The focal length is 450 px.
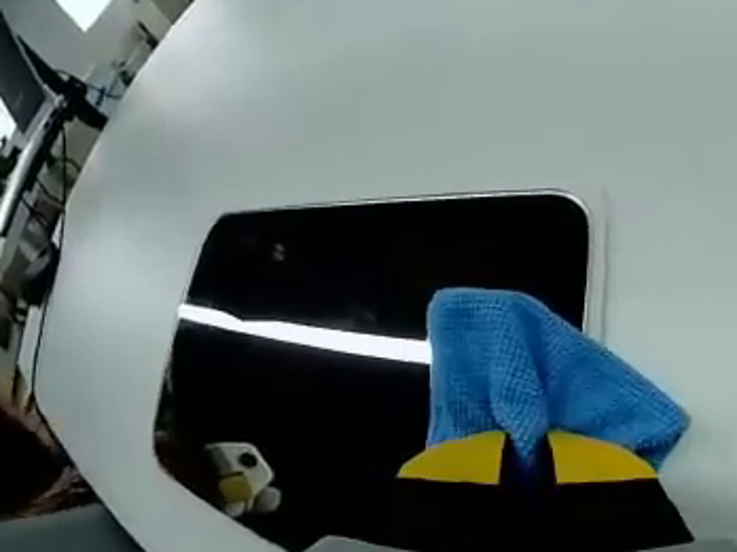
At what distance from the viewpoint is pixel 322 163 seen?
0.241 m

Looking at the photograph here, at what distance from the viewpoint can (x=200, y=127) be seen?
37.6 cm

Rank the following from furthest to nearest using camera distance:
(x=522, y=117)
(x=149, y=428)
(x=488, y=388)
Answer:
(x=149, y=428) > (x=522, y=117) > (x=488, y=388)

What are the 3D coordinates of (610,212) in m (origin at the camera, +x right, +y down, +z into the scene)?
(0.085, -0.022, 0.139)

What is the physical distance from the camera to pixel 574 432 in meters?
0.101

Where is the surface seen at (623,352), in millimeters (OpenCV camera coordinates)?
(77, 25, 120)

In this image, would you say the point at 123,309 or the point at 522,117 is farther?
the point at 123,309

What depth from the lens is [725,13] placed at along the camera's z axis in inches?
5.38

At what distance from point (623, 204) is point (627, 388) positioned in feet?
0.236

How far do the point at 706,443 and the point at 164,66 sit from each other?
0.774 m

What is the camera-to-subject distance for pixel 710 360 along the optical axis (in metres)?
0.103

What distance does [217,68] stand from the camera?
1.421ft

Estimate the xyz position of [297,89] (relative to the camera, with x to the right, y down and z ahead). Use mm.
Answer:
(-57, -130, 300)

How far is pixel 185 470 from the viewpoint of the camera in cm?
21.2

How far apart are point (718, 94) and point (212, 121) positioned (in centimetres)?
37.3

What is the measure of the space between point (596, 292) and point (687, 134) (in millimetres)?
76

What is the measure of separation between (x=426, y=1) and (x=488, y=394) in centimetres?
27.2

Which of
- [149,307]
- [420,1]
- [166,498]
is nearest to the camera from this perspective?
[166,498]

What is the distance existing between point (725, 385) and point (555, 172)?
10.3 cm

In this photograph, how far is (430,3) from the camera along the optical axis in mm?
264

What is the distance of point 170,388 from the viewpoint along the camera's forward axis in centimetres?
24.2

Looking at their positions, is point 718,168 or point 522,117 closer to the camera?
point 718,168

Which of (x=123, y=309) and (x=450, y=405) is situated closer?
(x=450, y=405)
